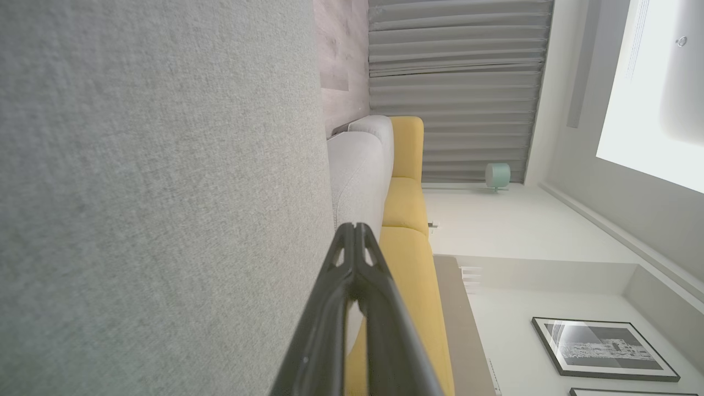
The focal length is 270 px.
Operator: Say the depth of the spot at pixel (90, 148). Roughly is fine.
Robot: I'd estimate 9 cm.
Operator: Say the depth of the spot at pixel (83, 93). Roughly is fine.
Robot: I'd estimate 9 cm.
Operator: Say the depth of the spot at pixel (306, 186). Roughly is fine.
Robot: I'd estimate 28 cm.
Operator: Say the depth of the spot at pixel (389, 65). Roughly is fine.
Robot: I'd estimate 328 cm.
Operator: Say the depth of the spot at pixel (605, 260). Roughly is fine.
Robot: I'd estimate 185 cm.
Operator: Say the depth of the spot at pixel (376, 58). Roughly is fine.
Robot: I'd estimate 327 cm.
